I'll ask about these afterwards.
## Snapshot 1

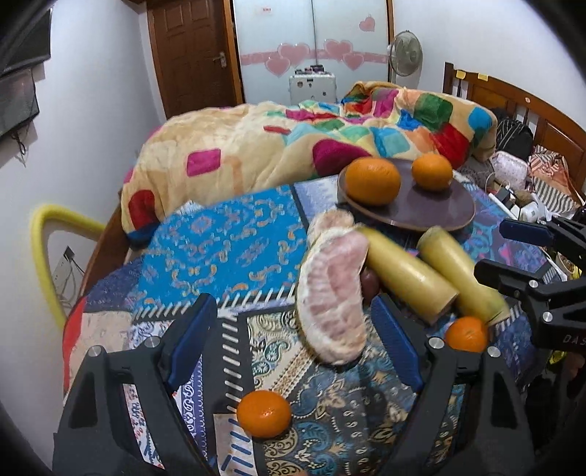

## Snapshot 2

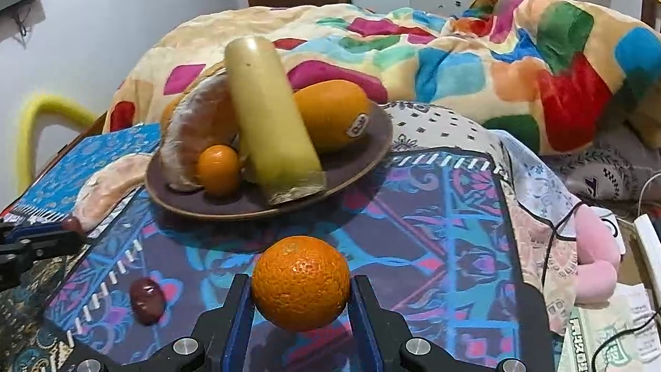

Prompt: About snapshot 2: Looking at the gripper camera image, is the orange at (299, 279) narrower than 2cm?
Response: No

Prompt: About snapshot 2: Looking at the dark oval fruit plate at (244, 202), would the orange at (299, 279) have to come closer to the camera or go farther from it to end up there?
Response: Farther

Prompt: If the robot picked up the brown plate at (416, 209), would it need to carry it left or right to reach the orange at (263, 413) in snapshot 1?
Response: Left

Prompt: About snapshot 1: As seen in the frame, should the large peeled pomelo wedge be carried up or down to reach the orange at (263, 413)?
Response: Down

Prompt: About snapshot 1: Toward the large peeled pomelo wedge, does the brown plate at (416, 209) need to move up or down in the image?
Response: Down

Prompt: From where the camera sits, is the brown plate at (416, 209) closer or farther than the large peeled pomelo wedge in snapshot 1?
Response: Farther

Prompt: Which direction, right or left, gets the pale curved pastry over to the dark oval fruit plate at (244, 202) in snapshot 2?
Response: Right

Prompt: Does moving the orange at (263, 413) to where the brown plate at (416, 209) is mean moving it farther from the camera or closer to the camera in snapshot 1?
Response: Farther

